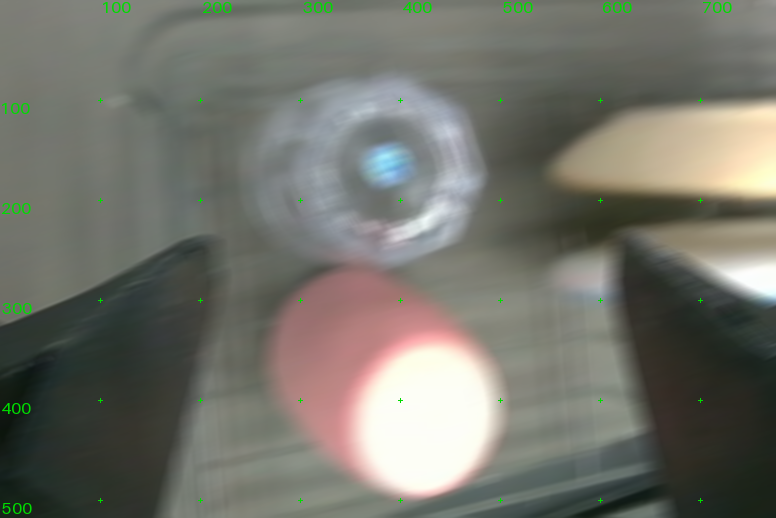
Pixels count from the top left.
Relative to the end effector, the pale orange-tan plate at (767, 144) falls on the right.
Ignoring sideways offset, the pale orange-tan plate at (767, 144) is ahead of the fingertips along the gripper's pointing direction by 6.9 cm.
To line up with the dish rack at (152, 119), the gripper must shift left.
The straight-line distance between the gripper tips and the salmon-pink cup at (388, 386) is 6.3 cm.
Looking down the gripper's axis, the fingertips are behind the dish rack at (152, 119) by 14.1 cm.
